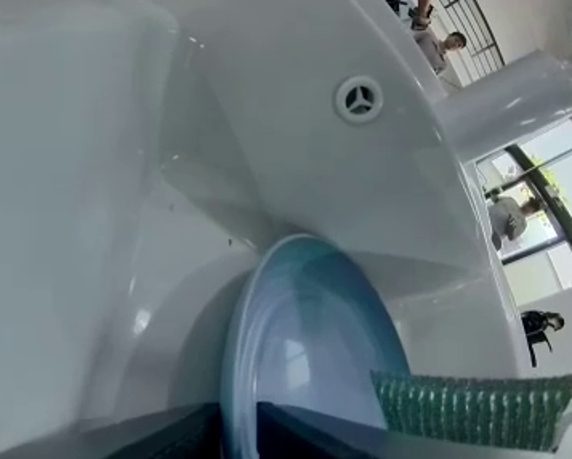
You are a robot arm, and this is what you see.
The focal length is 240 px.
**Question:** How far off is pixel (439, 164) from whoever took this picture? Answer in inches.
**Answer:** 6.7 in

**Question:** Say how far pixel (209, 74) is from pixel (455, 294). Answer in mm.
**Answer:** 334 mm

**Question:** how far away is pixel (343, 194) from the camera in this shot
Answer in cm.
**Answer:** 18.1 cm

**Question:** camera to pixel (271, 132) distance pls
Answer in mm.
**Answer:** 143 mm

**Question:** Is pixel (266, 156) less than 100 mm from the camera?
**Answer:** no

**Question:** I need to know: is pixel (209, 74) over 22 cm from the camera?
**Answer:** no

